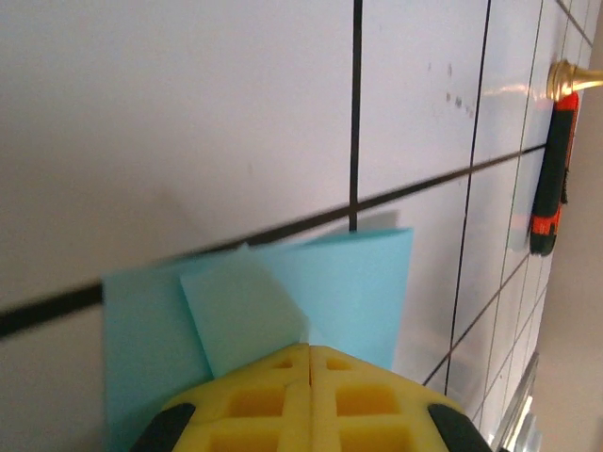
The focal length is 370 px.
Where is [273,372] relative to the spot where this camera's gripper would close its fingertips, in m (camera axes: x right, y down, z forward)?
(-0.007, -0.005, -0.019)

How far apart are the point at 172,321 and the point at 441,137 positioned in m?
0.121

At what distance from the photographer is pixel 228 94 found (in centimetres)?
6.7

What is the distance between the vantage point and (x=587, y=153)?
49.2 cm

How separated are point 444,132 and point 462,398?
0.190m

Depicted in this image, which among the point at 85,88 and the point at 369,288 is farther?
the point at 369,288

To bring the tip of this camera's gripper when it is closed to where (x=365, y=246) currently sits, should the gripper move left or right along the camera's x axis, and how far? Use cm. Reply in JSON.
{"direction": "right", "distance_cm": 1.7}

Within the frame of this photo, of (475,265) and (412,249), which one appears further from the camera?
(475,265)

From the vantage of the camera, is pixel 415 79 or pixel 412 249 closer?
pixel 415 79

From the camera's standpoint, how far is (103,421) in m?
0.060

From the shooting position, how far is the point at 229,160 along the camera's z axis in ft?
0.229

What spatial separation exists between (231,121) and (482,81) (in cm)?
14.6

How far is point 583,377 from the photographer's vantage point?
569 mm

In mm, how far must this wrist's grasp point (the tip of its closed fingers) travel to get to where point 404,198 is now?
66

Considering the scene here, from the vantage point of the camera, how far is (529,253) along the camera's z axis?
35.0 cm

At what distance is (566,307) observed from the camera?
0.556 m

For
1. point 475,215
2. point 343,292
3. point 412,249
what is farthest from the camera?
point 475,215

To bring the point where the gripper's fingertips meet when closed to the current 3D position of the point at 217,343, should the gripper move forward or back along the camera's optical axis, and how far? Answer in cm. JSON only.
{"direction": "back", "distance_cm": 1.9}

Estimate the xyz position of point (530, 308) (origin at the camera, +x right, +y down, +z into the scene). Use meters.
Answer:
(0.269, 0.093, 0.429)

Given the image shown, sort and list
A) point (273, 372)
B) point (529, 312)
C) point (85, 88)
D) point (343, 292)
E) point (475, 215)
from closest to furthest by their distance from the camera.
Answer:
point (85, 88) < point (273, 372) < point (343, 292) < point (475, 215) < point (529, 312)

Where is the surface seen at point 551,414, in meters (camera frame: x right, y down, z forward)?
(0.421, 0.312, 0.616)

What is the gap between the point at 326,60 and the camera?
8.5 centimetres

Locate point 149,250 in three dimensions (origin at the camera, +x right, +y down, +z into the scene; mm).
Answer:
(-25, 4, 61)

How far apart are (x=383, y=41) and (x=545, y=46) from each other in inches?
8.62

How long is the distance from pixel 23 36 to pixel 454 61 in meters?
0.139

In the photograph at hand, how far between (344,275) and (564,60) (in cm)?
28.7

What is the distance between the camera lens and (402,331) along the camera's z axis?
0.486 ft
